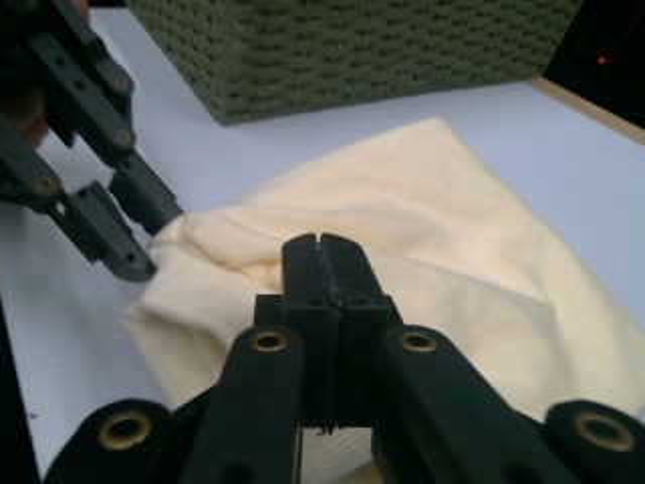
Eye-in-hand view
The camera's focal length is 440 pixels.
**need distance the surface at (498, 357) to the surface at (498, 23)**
My estimate is 356 millimetres.

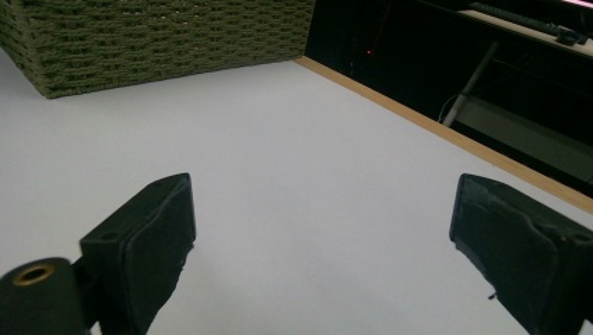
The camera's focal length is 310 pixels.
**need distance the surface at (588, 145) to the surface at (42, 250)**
My estimate is 1881 millimetres.

